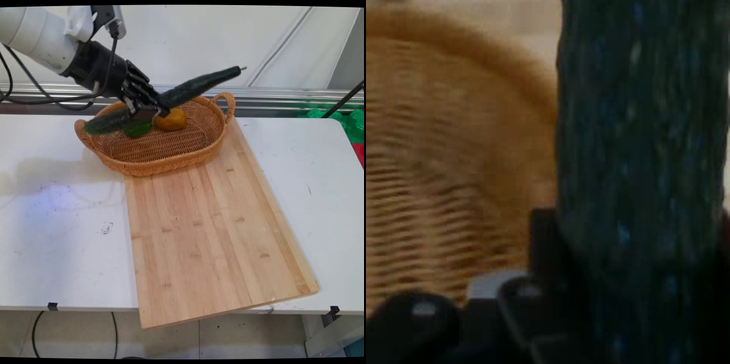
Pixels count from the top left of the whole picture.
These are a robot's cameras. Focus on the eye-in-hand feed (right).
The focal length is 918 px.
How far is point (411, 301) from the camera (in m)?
0.14
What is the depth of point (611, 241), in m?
0.15
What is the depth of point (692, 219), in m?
0.15
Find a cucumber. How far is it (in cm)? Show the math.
Location: (650, 86)
Edges: (556, 66), (729, 69)
Size in the image = √((729 − 556)² + (69 − 66)²) = 173 px
Real size ≈ 2.9 cm
Distance from the camera = focal length × real size / size in the image = 918 × 2.9 / 173 = 15.4 cm
